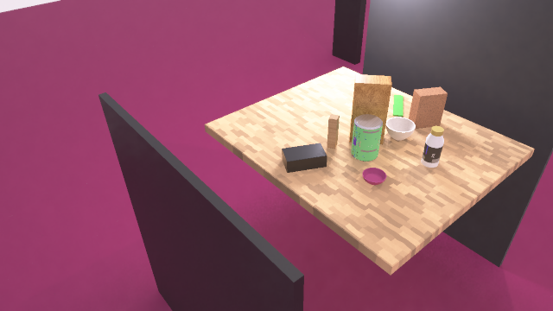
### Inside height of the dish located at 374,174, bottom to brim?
13mm

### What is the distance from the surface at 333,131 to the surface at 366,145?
106mm

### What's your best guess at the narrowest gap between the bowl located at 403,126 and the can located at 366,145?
62mm

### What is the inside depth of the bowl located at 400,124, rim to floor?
40mm

